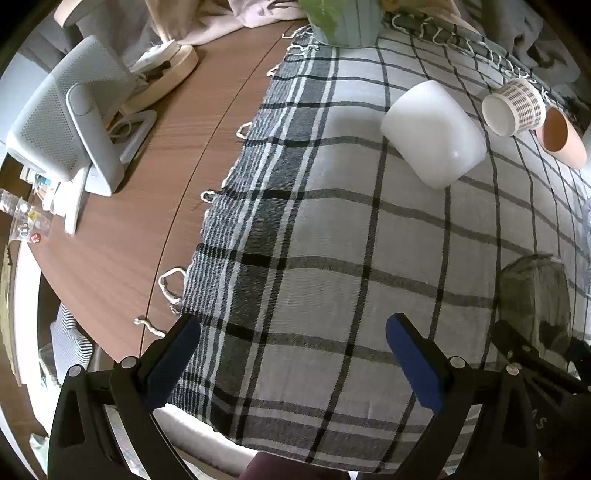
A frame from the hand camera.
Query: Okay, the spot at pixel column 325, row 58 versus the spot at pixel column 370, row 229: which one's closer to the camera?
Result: The spot at pixel column 325, row 58 and the spot at pixel column 370, row 229 differ in depth, and the closer of them is the spot at pixel column 370, row 229.
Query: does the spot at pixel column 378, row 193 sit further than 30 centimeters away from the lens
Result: no
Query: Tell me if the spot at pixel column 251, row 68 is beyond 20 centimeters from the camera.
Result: yes
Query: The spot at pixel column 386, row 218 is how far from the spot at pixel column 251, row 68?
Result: In the real scene, the spot at pixel column 251, row 68 and the spot at pixel column 386, row 218 are separated by 27.4 centimeters, point to point.
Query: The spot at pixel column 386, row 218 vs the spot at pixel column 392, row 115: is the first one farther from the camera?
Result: yes
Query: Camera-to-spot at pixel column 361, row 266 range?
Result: Relative to the camera, the spot at pixel column 361, row 266 sits at a depth of 15.1 centimeters.
